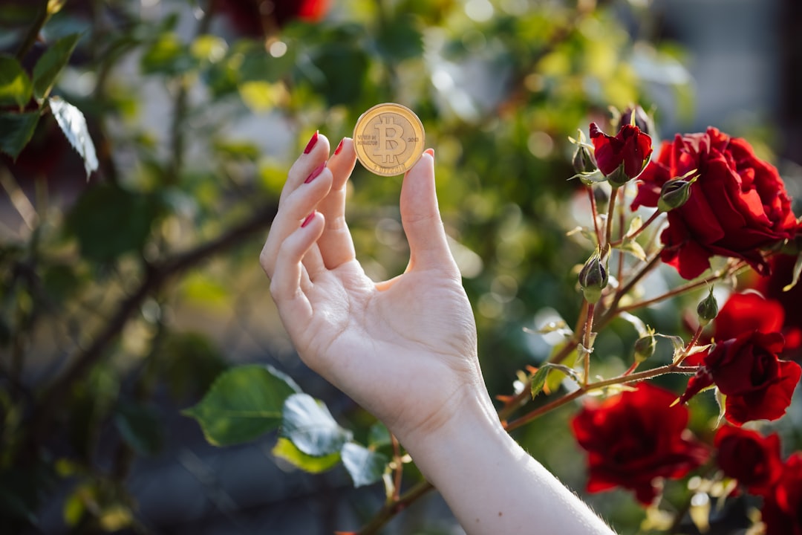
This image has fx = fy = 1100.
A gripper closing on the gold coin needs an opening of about 42 mm.
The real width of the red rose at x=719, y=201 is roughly 76 mm.
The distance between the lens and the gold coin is 636 mm.
